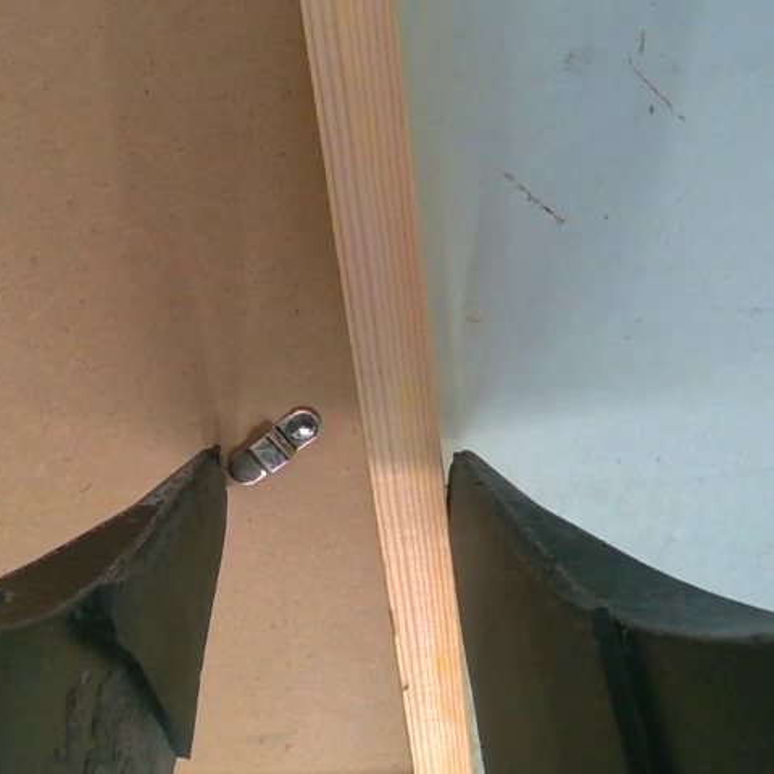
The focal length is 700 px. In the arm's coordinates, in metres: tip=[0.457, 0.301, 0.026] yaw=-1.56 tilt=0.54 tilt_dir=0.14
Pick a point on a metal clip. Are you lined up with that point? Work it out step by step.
Metal clip: pixel (292, 434)
Going straight down, the gripper lands at: (336, 461)
Error right in the image ≈ -0.010 m
Error up in the image ≈ 0.006 m
Image right, in the arm's axes = (cos(yaw), sin(yaw)) = (cos(-1.56), sin(-1.56)) = (0.011, -1.000)
Image up, in the arm's axes = (-sin(yaw), cos(yaw)) = (1.000, 0.011)
Move = error right × image right + error up × image up = -0.010 × (0.011, -1.000) + 0.006 × (1.000, 0.011) = (0.006, 0.010) m
New position = tip + move = (0.457, 0.301) + (0.006, 0.010) = (0.463, 0.311) m
Distance to move = √(0.006² + 0.010²) = 0.012 m
Lined up (within 0.02 m)? 0.012 < 0.02, so yes
